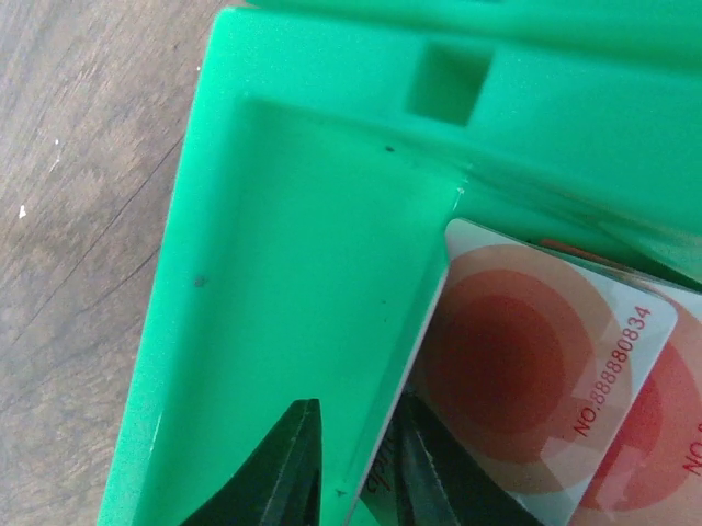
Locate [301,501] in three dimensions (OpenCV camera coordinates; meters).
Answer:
(-0.010, 0.042, 0.077)

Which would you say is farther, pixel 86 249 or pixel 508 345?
pixel 86 249

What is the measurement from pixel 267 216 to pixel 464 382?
0.058 m

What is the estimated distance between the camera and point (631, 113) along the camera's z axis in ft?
0.105

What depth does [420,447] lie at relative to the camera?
0.232ft

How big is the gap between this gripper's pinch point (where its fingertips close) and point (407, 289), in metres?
0.032

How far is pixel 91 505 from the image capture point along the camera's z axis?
237mm

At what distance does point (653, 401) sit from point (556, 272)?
2.8cm

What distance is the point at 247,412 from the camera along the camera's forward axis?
0.241 ft

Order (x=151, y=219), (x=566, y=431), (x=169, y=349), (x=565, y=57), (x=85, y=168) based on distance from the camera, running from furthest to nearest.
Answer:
(x=85, y=168)
(x=151, y=219)
(x=566, y=431)
(x=169, y=349)
(x=565, y=57)

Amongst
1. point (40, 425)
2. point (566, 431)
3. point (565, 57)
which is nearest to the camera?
point (565, 57)

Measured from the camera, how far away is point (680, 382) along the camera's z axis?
0.074 m

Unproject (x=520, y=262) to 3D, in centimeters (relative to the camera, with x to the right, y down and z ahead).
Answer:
(3.3, -0.1, 8.6)

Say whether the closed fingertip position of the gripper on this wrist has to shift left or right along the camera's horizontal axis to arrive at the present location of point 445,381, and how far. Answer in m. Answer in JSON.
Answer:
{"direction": "right", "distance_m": 0.019}

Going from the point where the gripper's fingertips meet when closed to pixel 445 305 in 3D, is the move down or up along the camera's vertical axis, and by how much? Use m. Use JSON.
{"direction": "up", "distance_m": 0.026}

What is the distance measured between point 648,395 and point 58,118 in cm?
30.4

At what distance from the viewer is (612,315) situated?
77 mm

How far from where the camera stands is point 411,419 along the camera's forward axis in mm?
81

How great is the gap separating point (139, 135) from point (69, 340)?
0.130m

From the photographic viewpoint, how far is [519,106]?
0.035 metres

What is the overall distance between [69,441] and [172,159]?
7.20 inches

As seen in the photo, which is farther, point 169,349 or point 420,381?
point 420,381

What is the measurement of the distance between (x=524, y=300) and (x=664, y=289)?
0.92 inches

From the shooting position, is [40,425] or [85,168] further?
[40,425]

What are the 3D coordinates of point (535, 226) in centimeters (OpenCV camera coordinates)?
(3.9, -0.9, 9.4)

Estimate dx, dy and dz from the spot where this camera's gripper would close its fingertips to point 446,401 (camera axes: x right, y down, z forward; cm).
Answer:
(2.0, -0.5, 0.0)

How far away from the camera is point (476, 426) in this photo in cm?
9.2
